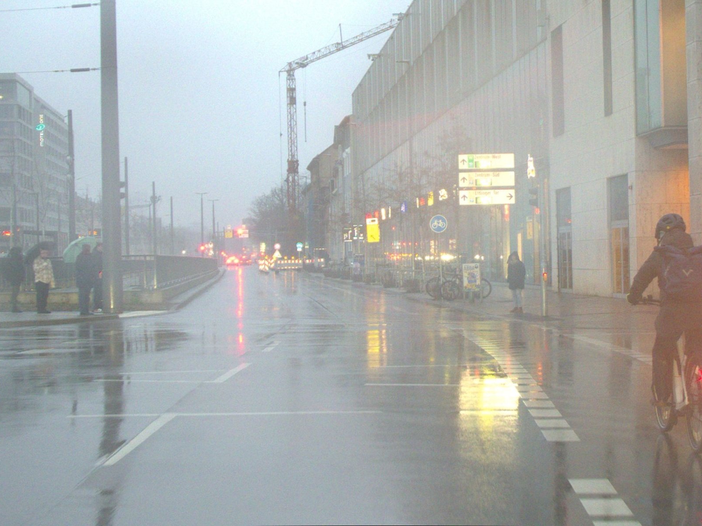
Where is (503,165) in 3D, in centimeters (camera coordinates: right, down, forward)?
(478, -305, 4726)

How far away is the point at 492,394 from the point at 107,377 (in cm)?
1594

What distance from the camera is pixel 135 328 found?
100ft

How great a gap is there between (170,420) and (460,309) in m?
35.1

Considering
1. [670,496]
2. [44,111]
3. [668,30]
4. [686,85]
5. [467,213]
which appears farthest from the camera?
[467,213]

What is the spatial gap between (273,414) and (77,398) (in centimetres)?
1770

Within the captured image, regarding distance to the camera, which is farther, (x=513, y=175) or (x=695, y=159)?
(x=513, y=175)

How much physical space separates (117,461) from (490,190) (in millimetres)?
37600

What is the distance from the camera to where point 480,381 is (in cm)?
4737

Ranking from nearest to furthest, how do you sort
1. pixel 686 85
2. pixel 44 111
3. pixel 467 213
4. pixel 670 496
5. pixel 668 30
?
pixel 670 496 < pixel 44 111 < pixel 686 85 < pixel 668 30 < pixel 467 213

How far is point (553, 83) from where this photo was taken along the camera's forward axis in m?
46.8

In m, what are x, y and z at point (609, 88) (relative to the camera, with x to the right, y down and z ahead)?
(8.02, -5.38, 46.47)

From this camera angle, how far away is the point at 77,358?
30.2m

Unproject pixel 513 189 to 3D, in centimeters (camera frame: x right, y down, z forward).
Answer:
(511, -230, 4722)

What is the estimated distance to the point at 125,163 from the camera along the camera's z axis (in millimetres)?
36038

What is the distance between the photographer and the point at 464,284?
155 feet

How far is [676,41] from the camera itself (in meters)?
38.8

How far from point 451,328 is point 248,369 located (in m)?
30.0

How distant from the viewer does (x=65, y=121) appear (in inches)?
1191

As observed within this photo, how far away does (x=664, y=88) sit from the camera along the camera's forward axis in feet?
152

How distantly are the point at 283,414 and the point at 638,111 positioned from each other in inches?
1221

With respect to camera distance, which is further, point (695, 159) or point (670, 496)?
point (695, 159)

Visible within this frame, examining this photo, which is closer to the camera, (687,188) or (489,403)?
(687,188)
